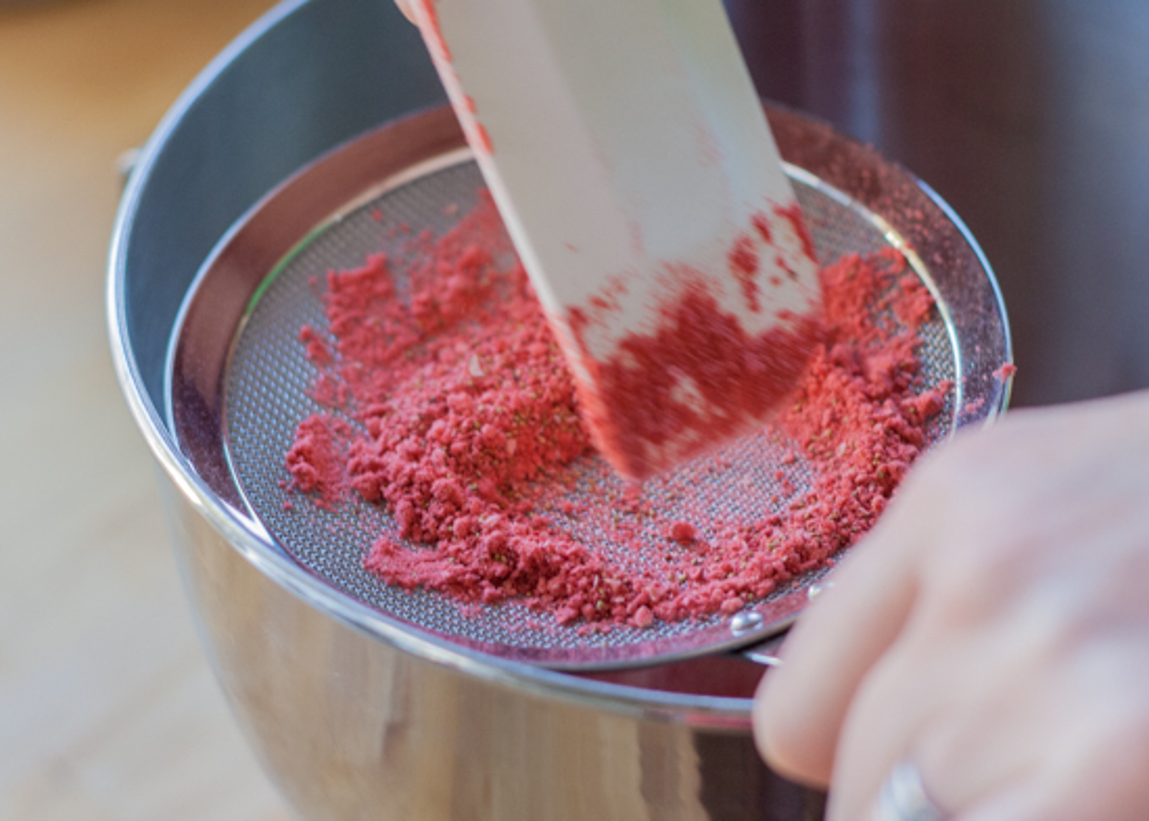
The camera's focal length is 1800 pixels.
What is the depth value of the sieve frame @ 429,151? About 449 mm.
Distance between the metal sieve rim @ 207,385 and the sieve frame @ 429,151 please They're about 91 mm apart.
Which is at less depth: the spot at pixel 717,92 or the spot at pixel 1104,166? The spot at pixel 717,92 is closer to the camera.
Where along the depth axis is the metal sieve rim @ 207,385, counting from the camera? The metal sieve rim @ 207,385 sits about 396 mm away.
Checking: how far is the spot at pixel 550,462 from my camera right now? Close to 393 mm.
